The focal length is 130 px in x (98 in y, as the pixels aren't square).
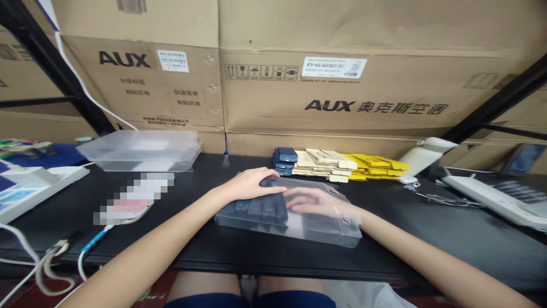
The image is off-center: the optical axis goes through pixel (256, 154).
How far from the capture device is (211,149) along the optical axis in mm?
514

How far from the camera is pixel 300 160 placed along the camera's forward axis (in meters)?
0.422

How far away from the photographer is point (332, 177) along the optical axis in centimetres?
40.7

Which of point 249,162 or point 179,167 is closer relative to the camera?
point 179,167

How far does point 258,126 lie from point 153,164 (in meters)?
0.362

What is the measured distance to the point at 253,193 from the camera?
0.867ft

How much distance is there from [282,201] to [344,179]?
25.5cm

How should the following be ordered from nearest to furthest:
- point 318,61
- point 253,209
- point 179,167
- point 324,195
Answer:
point 253,209 < point 324,195 < point 318,61 < point 179,167

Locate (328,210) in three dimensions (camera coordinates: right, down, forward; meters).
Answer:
(0.135, 0.139, 0.251)

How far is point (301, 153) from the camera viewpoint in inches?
18.51

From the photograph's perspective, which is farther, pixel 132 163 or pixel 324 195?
pixel 132 163

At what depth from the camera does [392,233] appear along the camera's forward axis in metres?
0.223

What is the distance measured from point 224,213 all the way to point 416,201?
1.648ft

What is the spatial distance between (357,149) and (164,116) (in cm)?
67.9

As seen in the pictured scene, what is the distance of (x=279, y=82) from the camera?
346 mm

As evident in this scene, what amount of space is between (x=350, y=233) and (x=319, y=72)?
44.7cm

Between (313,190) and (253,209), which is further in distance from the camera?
(313,190)

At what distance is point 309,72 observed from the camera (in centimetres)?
32.9

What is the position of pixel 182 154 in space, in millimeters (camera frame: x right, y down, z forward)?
(-227, -1, 416)

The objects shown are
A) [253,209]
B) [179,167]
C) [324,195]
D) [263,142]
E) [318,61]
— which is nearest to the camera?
[253,209]

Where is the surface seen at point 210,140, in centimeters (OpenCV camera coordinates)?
(-16.5, -6.9, 48.7)

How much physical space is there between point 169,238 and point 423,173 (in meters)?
0.794

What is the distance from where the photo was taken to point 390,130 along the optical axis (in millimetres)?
426
